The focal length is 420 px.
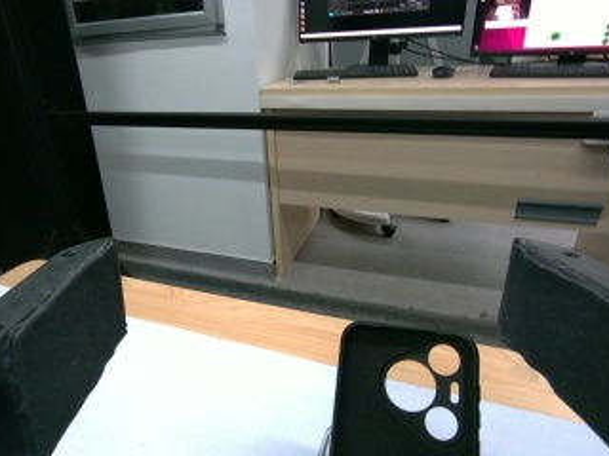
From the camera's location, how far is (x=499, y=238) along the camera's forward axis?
195.8 cm

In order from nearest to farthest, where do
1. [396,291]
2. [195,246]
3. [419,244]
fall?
[396,291]
[195,246]
[419,244]

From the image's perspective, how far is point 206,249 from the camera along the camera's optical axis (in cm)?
172.7

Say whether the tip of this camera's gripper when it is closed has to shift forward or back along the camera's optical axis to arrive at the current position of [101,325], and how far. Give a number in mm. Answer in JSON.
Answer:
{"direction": "back", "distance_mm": 30}

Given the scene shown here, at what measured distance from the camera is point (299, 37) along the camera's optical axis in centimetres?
163.5

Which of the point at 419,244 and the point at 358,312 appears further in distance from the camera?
the point at 419,244

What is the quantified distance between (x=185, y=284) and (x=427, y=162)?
3.374 ft

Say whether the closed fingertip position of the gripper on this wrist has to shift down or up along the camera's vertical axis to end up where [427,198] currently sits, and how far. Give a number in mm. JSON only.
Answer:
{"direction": "up", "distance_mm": 102}

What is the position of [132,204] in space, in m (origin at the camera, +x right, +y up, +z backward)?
(-0.746, 0.103, -1.737)

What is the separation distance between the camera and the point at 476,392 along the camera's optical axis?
229 mm

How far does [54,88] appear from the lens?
51.08 inches

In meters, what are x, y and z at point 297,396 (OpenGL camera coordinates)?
(-0.006, -0.147, -0.361)

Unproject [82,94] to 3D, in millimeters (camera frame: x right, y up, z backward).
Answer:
(-737, 447, -1316)

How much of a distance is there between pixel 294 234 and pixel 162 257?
1.962 feet

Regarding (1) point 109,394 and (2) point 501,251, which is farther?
(2) point 501,251

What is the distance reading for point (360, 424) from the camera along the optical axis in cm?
24.3

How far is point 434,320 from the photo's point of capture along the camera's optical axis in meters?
1.433

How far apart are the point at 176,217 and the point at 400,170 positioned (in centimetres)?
92.1

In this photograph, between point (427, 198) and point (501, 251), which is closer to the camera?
point (427, 198)

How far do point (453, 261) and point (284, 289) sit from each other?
727mm

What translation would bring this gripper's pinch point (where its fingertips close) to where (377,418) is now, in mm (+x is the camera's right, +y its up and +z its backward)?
(42, -104, -129)

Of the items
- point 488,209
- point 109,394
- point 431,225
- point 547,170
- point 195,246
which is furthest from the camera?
point 431,225

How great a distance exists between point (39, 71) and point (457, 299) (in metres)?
1.624

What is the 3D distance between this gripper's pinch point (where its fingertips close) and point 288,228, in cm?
158.7

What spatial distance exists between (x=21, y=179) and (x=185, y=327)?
1318 millimetres

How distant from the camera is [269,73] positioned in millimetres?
1411

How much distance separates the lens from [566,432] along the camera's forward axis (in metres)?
0.328
